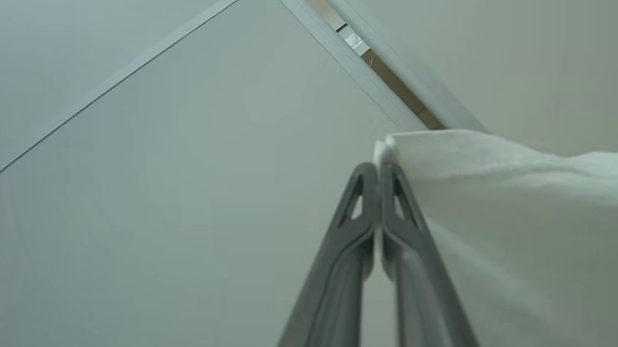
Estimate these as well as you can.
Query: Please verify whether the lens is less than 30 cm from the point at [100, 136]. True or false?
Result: False
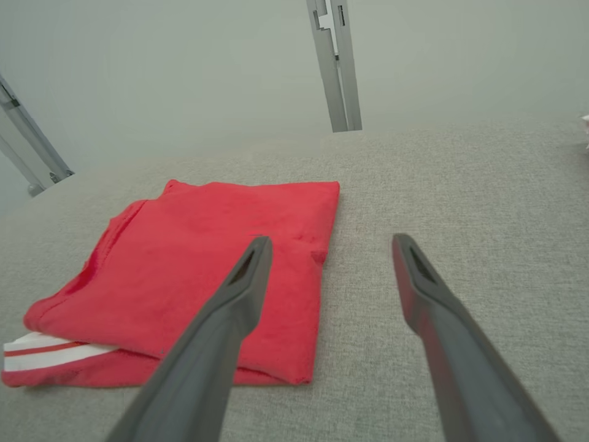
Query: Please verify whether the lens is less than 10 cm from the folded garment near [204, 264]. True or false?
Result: False
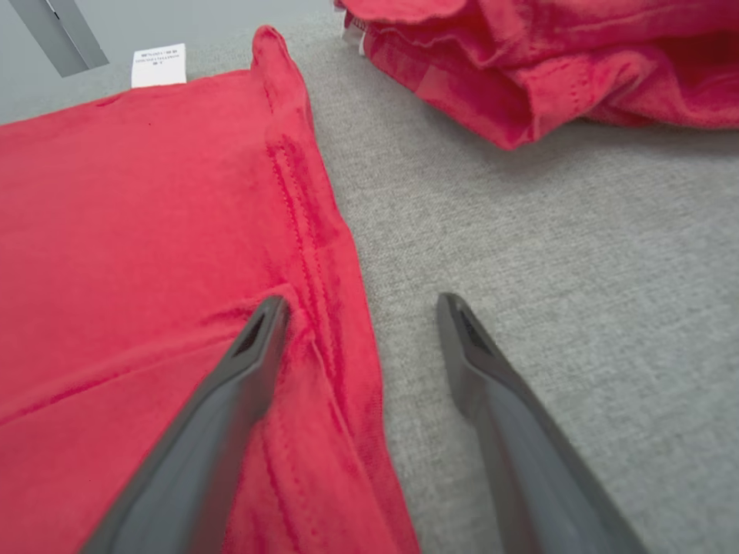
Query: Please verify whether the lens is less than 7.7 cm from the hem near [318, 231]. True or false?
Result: False
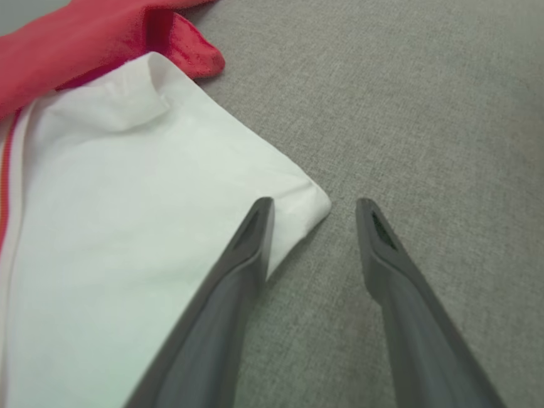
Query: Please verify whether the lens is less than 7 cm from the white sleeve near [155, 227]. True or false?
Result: False
